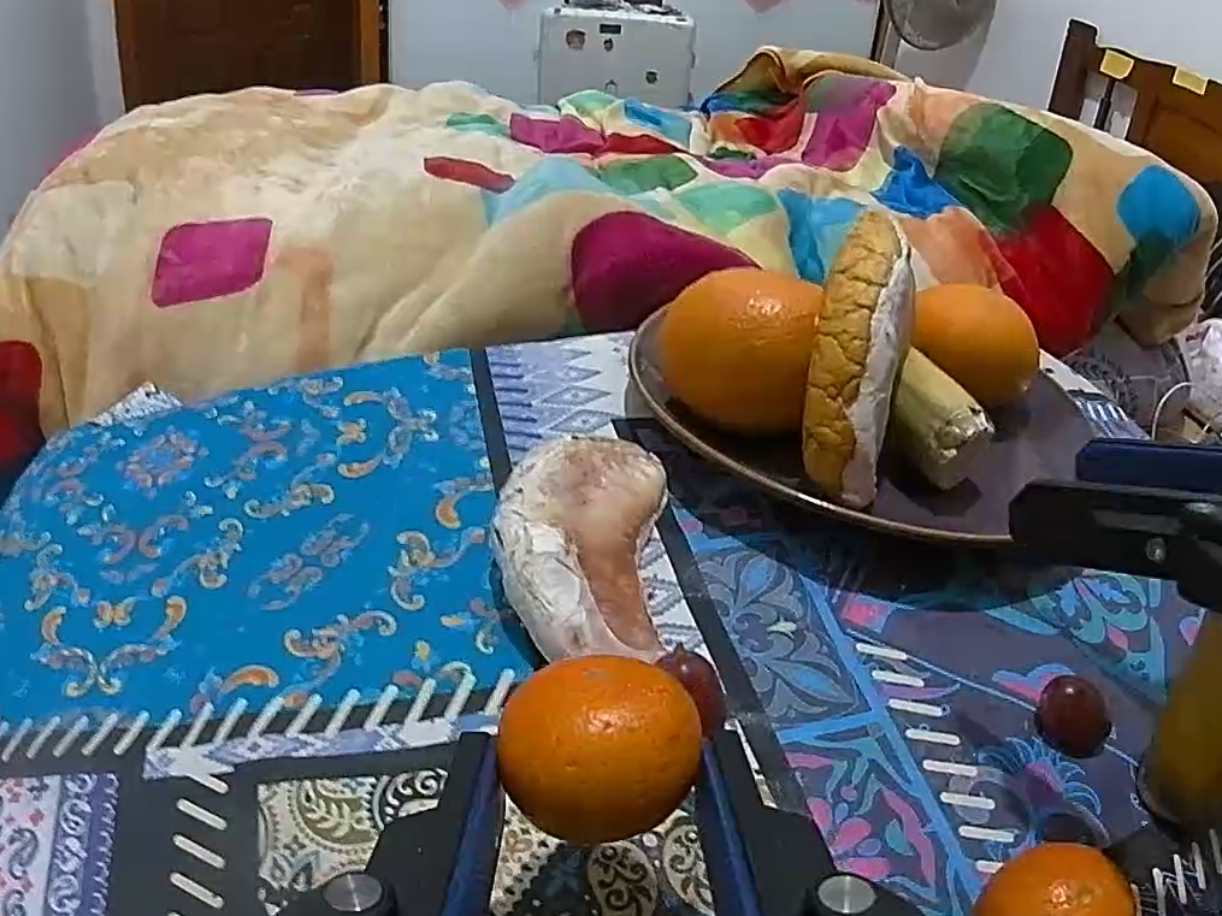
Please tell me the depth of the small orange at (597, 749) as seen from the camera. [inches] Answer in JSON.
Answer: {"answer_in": 4.2}
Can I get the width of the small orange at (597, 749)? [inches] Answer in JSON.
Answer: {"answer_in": 1.2}
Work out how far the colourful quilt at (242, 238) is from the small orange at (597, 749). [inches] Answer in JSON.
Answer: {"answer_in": 20.2}
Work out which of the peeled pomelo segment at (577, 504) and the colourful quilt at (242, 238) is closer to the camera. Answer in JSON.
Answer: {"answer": "peeled pomelo segment"}
